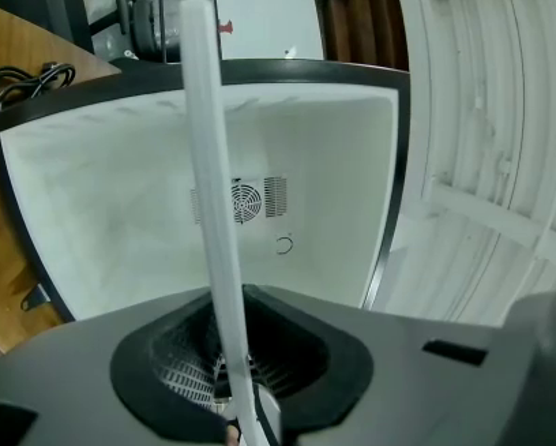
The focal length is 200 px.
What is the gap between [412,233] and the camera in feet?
5.870

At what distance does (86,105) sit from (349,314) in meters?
0.225

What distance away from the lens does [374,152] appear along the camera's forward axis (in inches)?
8.50

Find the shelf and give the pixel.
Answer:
[213,201]

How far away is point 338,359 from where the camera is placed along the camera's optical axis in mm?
58

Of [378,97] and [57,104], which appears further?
[378,97]

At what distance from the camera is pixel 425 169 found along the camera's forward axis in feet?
4.893

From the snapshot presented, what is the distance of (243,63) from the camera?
135mm

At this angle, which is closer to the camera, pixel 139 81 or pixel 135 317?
pixel 135 317

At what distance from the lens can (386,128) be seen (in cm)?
19.5

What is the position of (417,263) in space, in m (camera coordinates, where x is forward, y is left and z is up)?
(1.913, -1.362, -0.422)

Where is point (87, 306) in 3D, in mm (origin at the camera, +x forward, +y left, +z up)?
(228, 280, -143)

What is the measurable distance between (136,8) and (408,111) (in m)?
2.464

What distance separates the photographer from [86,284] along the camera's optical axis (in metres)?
0.228

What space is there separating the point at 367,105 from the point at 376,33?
7.163 feet

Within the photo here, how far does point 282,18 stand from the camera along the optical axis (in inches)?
47.37

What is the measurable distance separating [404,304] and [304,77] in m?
2.575
